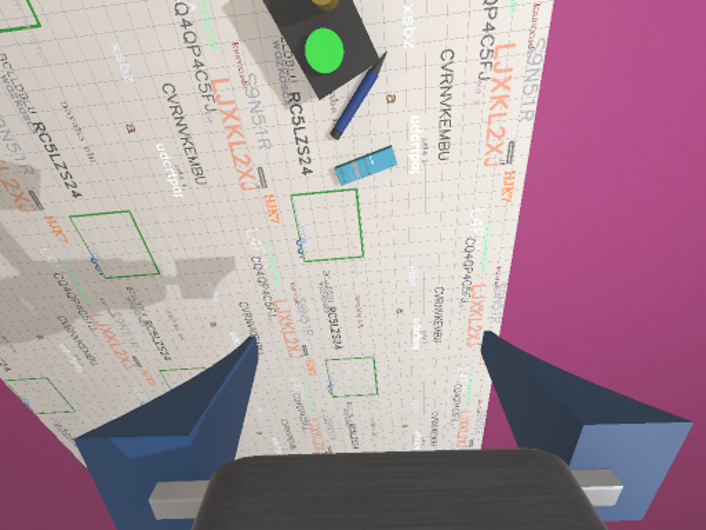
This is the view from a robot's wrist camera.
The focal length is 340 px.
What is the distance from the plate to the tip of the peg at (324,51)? 0.012m
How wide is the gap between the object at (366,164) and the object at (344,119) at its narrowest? 0.026m
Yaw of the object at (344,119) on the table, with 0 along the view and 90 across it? 33 deg
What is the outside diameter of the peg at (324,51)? 0.030m
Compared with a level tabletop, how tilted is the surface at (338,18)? 0 deg
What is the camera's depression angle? 58 deg
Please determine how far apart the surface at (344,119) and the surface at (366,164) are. 0.050m
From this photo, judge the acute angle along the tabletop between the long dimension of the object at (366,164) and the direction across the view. 21 deg
